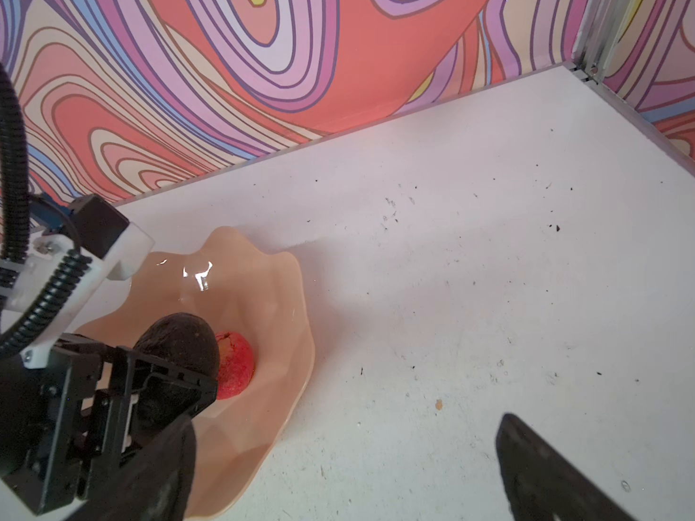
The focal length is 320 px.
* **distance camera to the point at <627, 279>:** 29.6 cm
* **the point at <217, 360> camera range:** 27.5 cm
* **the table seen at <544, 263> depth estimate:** 32.1 cm
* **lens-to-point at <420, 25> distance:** 43.5 cm
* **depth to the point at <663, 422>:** 23.9 cm
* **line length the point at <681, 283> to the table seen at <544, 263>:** 10.5 cm
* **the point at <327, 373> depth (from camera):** 31.1 cm
